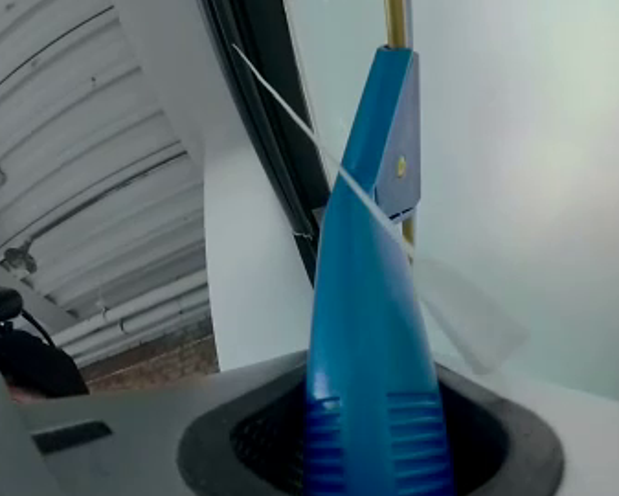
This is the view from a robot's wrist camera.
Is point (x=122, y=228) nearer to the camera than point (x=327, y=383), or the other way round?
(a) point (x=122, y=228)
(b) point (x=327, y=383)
(b) point (x=327, y=383)
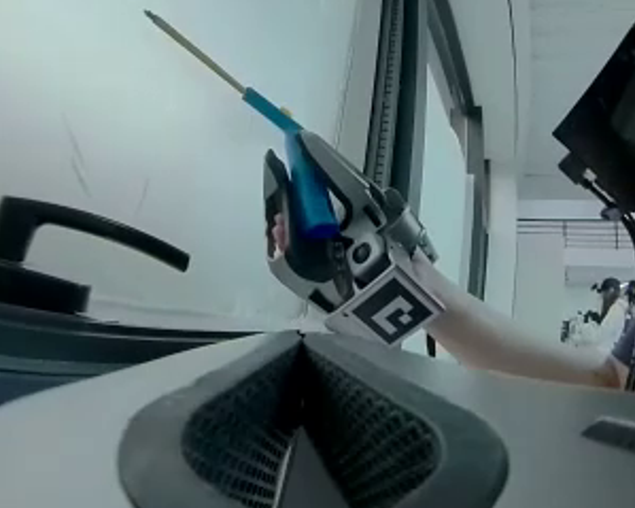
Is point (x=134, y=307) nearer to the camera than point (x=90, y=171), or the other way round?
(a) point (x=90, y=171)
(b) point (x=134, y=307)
(a) point (x=90, y=171)
